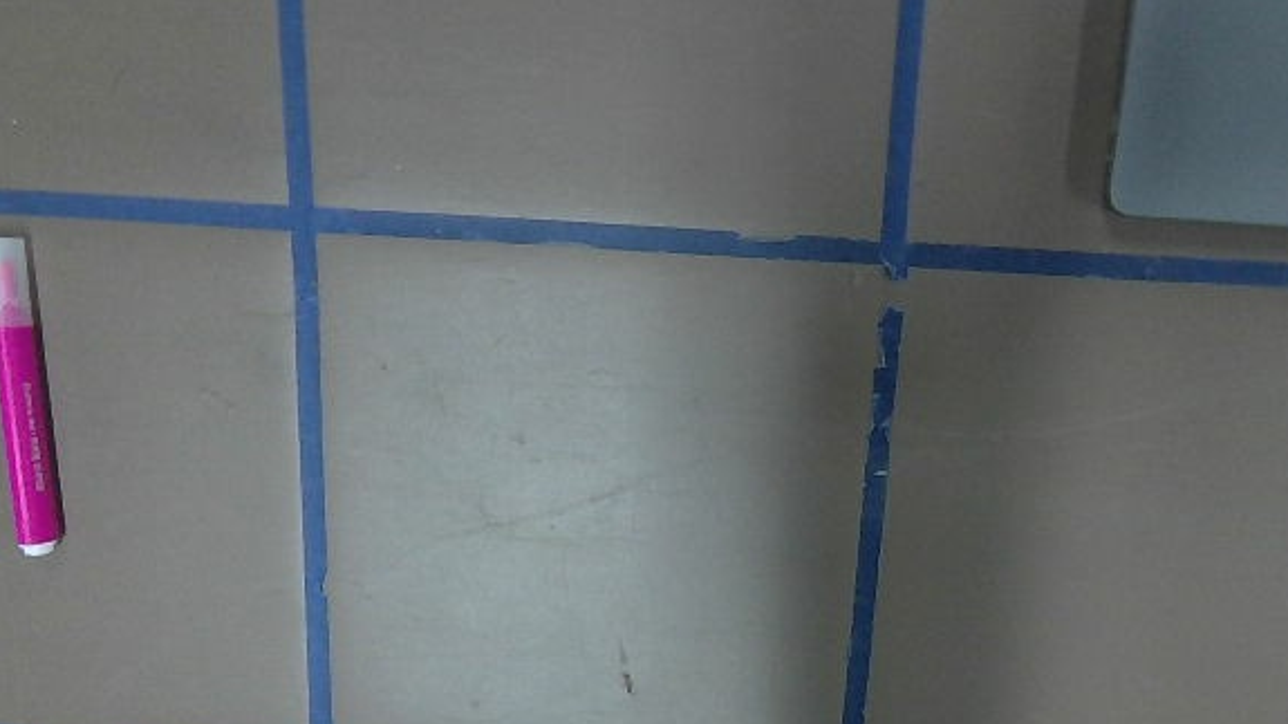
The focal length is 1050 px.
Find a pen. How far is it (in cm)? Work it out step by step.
Pixel: (28, 395)
Edge pixels: (1, 235), (44, 555)
Size in pixels = √((44 − 1)² + (555 − 235)²) = 323 px
Physical size ≈ 13.6 cm
Distance from the camera = focal length × physical size / size in pixels = 1050 × 13.6 / 323 = 44.2 cm
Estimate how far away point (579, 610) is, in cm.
47.0
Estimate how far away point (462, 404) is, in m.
0.44
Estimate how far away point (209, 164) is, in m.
0.41
